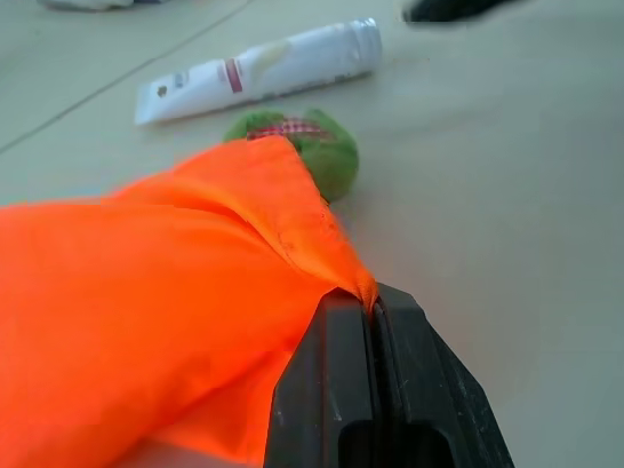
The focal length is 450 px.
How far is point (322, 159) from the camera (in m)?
0.193
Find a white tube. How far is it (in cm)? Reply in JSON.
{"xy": [328, 54], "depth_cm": 28.0}
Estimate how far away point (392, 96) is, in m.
0.272
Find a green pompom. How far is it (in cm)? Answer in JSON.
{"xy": [328, 156], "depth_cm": 19.4}
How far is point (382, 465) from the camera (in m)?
0.066
